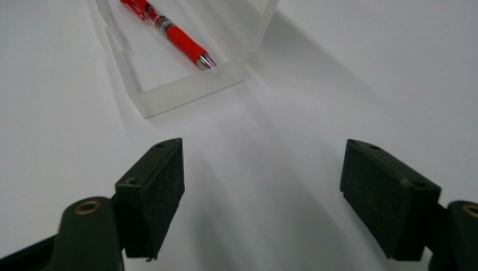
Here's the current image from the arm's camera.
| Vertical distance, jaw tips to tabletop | 1.6 centimeters |
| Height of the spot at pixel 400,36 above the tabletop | 0.0 centimeters |
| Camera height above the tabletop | 11.4 centimeters |
